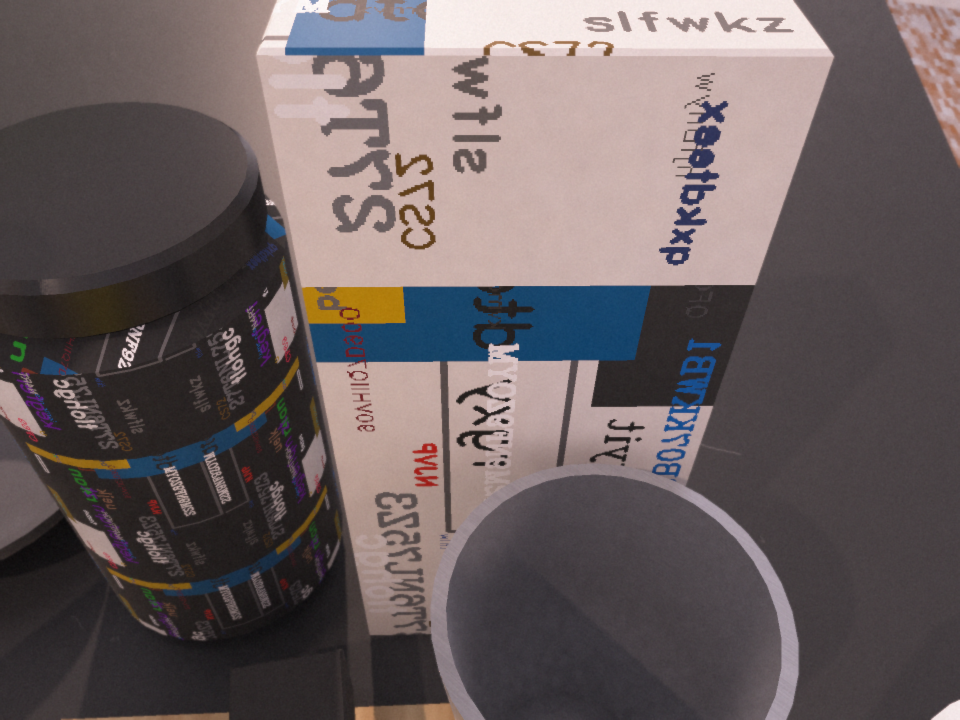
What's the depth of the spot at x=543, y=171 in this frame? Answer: 128 mm
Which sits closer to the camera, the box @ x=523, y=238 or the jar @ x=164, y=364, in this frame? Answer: the box
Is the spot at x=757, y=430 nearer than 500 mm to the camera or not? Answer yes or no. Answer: yes
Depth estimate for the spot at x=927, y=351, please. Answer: 341 mm
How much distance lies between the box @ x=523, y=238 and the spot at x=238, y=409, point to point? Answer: 84 mm
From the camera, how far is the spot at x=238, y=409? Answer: 182 mm
